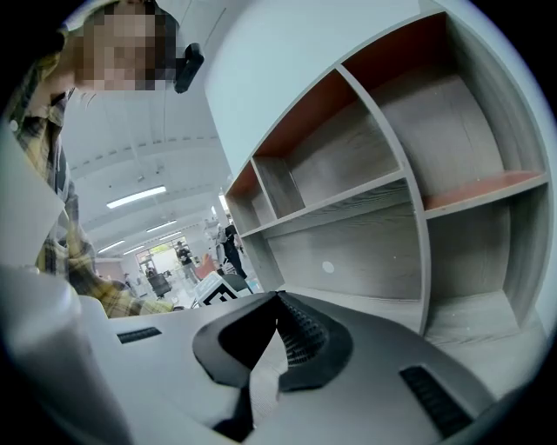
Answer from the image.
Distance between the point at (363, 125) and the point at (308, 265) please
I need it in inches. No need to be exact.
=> 20
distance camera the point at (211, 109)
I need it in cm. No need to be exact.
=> 71
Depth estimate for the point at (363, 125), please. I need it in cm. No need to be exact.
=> 24
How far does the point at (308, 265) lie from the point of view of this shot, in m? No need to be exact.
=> 0.53
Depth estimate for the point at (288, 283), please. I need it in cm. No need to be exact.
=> 69
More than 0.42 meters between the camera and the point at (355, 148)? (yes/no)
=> no
